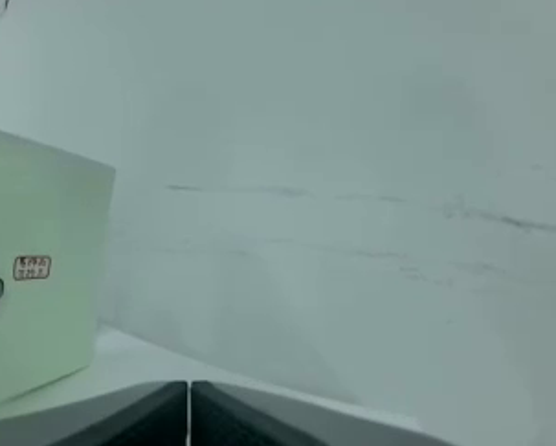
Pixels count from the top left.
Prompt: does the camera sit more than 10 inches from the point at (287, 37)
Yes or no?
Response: yes

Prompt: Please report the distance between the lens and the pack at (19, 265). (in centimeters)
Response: 21.9 centimeters

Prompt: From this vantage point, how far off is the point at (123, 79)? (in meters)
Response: 0.674 meters

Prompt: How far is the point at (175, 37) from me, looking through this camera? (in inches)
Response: 25.3 inches

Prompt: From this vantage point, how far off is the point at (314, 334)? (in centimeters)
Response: 59.8 centimeters

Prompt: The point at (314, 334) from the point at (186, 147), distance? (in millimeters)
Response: 527 millimeters

